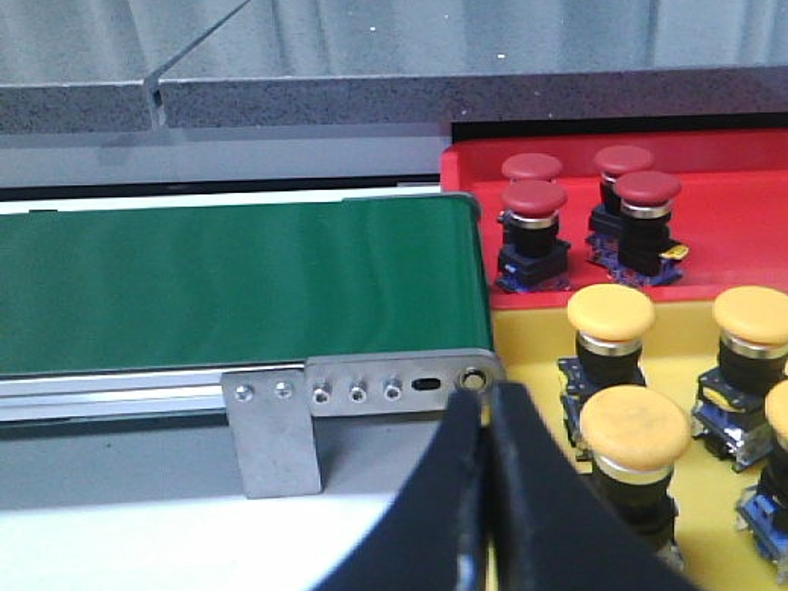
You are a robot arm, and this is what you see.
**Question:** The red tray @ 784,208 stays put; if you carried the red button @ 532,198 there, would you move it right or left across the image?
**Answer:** right

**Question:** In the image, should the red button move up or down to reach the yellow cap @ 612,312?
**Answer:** down

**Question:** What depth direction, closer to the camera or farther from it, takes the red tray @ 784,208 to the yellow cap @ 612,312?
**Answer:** closer

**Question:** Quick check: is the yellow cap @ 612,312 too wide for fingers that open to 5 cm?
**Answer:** no

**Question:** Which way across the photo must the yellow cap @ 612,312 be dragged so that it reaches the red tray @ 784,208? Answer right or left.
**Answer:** right

